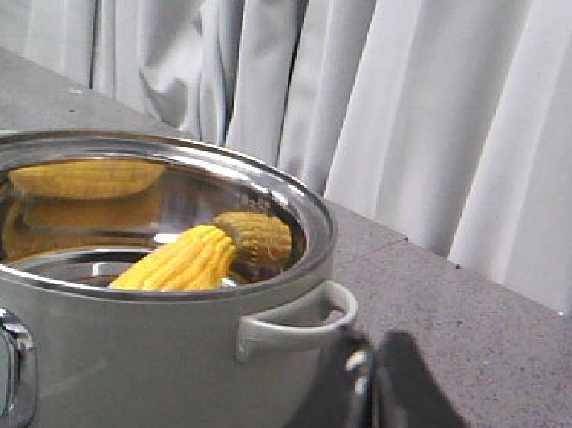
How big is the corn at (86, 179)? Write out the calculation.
Physical size: about 9.8 cm
Edge pixels: (9, 179), (156, 179)
Size in the image = 156 - 9 = 147 px
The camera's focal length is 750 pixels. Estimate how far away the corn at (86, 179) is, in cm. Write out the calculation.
Depth = focal length * physical size / size in the image = 750 * 9.8 / 147 = 50.0 cm
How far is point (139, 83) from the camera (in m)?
1.036
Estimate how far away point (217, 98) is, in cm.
96.9
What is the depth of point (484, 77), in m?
0.771
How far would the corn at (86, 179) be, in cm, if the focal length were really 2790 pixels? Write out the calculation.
Depth = focal length * physical size / size in the image = 2790 * 9.8 / 147 = 186.0 cm
